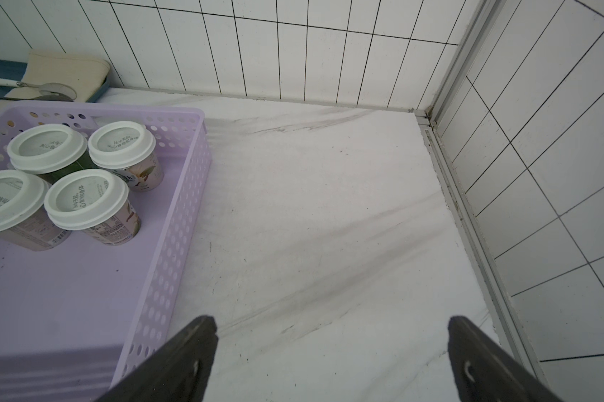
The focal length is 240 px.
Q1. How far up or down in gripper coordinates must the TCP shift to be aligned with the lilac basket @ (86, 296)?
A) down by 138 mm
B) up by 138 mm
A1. A) down by 138 mm

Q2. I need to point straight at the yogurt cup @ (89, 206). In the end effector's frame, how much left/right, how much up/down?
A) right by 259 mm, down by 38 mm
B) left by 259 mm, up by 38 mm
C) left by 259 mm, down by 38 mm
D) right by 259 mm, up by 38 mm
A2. C) left by 259 mm, down by 38 mm

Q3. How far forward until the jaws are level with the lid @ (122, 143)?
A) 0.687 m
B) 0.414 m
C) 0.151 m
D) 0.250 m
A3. D) 0.250 m

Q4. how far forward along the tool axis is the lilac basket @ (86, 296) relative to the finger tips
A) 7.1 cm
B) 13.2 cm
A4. B) 13.2 cm

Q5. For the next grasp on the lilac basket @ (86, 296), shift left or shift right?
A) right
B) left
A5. B) left

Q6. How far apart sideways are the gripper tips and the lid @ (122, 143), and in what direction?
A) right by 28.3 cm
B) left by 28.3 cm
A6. B) left by 28.3 cm

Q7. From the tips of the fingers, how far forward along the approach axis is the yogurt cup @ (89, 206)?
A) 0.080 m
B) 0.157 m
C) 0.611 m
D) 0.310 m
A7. B) 0.157 m

